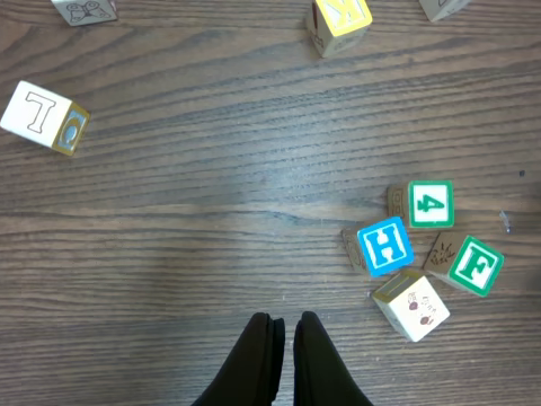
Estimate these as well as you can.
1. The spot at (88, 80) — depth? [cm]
23.8
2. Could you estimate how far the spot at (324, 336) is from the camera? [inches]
3.0
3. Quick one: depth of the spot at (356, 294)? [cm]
25.0
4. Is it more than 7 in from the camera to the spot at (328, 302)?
Yes
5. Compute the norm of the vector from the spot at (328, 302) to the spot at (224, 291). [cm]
7.0
